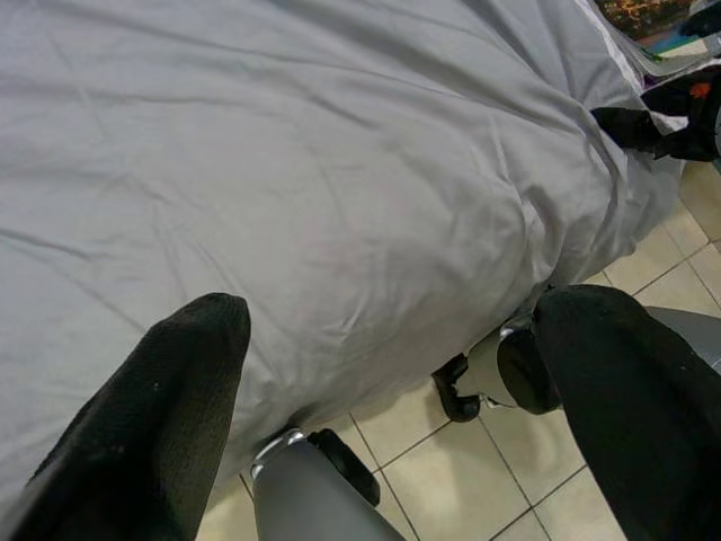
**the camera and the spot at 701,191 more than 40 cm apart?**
Yes.

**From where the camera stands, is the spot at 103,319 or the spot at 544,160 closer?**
The spot at 103,319.

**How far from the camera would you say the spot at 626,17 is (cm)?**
38.5 cm.

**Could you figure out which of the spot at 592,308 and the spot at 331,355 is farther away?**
The spot at 331,355.

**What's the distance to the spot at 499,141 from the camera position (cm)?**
32.9 cm.

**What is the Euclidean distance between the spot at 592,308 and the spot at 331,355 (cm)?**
23.2 cm.

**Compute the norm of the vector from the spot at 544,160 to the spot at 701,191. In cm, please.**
84.2 cm.

